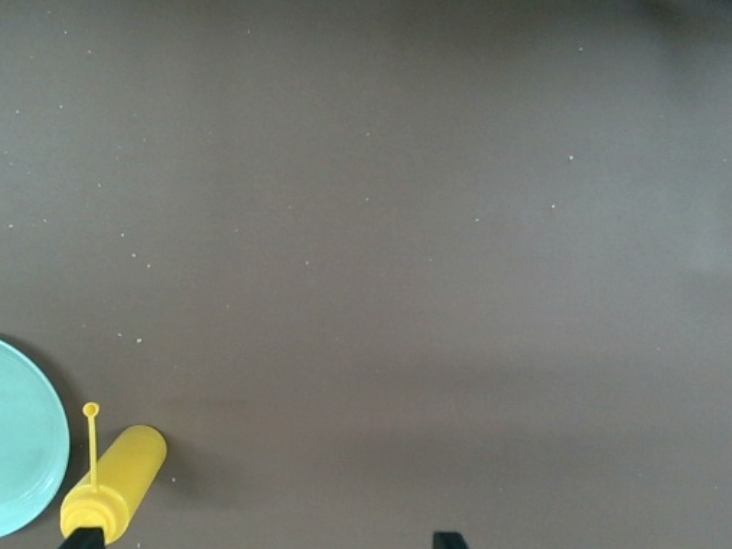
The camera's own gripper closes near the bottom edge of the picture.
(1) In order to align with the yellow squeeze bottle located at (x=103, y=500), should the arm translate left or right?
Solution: left
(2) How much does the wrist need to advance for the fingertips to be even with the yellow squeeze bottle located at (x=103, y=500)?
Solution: 20.5 centimeters
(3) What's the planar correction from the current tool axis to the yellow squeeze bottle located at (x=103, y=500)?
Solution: left: 12.7 centimeters; down: 7.2 centimeters
